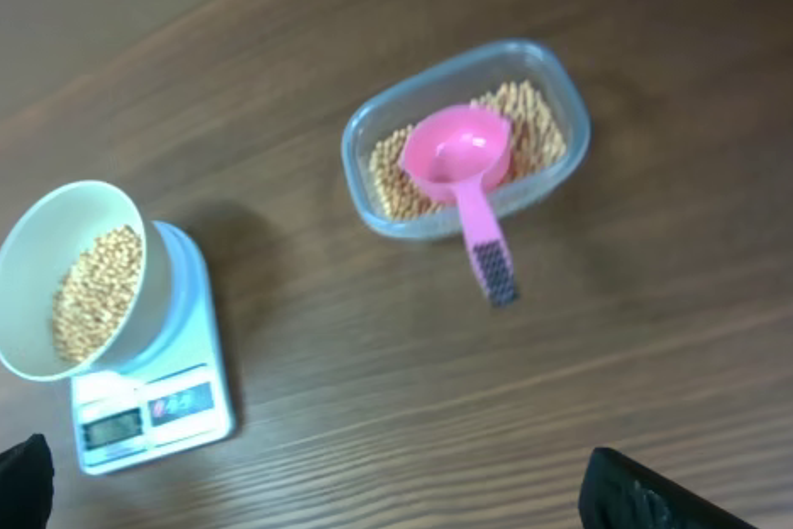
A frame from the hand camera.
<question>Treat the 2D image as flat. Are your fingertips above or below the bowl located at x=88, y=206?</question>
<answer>below</answer>
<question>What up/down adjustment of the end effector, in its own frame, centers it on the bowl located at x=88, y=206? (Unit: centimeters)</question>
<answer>down 7.8 centimeters</answer>
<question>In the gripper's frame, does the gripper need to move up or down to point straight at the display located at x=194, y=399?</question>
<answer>down</answer>
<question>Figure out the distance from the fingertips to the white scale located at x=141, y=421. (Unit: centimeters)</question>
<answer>~41.5 centimeters</answer>
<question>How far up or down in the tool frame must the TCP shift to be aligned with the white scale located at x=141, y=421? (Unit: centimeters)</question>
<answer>down 24.1 centimeters</answer>
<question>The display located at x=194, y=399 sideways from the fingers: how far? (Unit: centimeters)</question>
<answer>left 10.5 centimeters</answer>
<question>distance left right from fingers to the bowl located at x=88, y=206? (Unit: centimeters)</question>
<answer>left 20.5 centimeters</answer>
